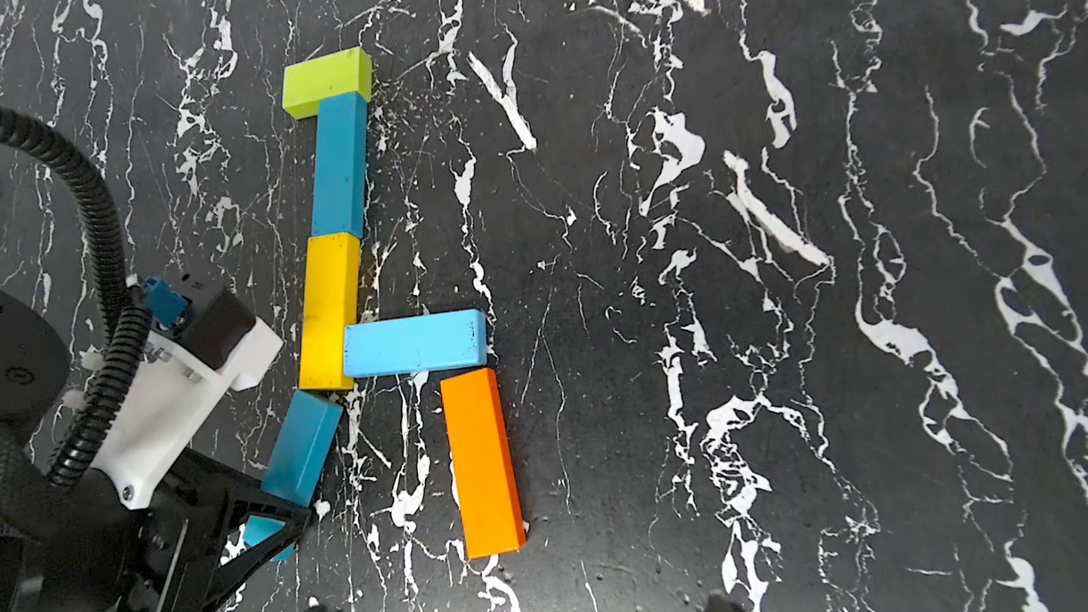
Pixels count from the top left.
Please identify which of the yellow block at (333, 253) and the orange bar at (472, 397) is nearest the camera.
The orange bar.

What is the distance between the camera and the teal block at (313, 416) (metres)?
0.308 m.

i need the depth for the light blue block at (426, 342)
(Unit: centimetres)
29.4 cm.

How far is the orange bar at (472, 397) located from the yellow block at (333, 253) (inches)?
5.0 in.

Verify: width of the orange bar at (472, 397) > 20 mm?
Yes.

